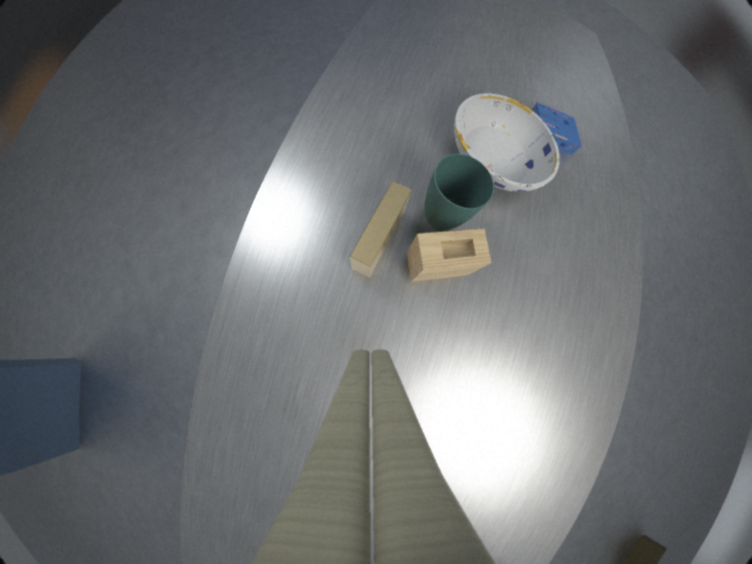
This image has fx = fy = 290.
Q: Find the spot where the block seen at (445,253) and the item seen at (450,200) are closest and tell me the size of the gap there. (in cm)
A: 1.3
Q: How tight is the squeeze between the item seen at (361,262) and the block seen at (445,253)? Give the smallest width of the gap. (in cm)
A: 2.4
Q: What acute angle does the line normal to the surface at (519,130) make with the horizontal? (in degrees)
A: 33
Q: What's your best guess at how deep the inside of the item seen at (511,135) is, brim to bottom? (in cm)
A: 4.5
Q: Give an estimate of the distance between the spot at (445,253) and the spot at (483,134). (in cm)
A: 21.4
